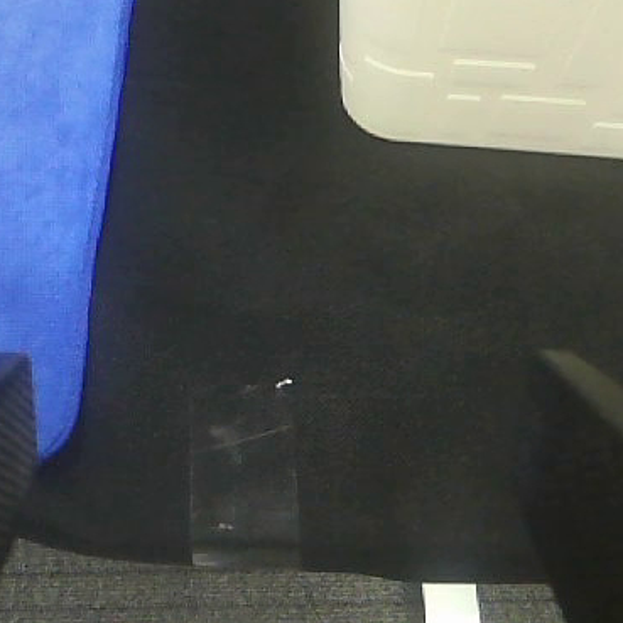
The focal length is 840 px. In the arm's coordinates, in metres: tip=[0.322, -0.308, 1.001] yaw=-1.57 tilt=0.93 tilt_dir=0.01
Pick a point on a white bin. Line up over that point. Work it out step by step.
White bin: pixel (546, 39)
Spot straight below the gripper: (262, 617)
Gap right in the image ≈ 0.123 m
Gap up in the image ≈ 0.218 m
Image right, in the arm's axes = (cos(yaw), sin(yaw)) = (cos(-1.57), sin(-1.57)) = (0.001, -1.000)
Image up, in the arm's axes = (-sin(yaw), cos(yaw)) = (1.000, 0.001)
Move = gap right × image right + gap up × image up = 0.123 × (0.001, -1.000) + 0.218 × (1.000, 0.001) = (0.218, -0.123) m
New position = tip + move = (0.322, -0.308) + (0.218, -0.123) = (0.540, -0.431) m
Distance to move = √(0.218² + (-0.123)²) = 0.250 m
Lined up before the move (within 0.02 m)? 0.250 ≥ 0.02, so no
